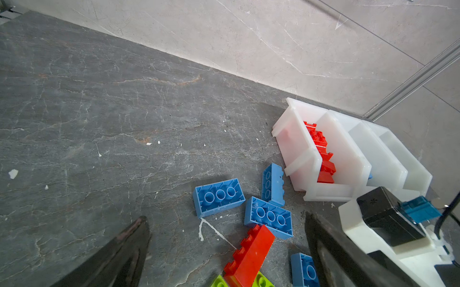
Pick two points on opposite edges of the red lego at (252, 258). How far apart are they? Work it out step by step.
True size: about 3.0 cm
Edge pixels: (236, 250), (262, 263)
Size in pixels = sqrt((262 - 236)^2 + (263 - 250)^2) = 29 px
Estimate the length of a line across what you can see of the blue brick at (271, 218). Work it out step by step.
True size: about 6.9 cm
Edge pixels: (245, 209), (292, 226)
Size in pixels = sqrt((292 - 245)^2 + (226 - 209)^2) = 50 px
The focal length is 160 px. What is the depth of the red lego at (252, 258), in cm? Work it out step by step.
Distance = focal length * true size / size in pixels = 160 * 3.0 / 29 = 16.6 cm
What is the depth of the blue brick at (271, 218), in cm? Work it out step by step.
Distance = focal length * true size / size in pixels = 160 * 6.9 / 50 = 22.1 cm
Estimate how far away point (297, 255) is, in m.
0.207
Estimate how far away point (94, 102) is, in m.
0.250
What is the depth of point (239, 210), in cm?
23.3
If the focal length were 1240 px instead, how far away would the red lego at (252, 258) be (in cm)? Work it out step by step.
Distance = focal length * true size / size in pixels = 1240 * 3.0 / 29 = 128.3 cm
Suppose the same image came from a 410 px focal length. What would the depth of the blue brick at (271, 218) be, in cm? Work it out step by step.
Distance = focal length * true size / size in pixels = 410 * 6.9 / 50 = 56.6 cm
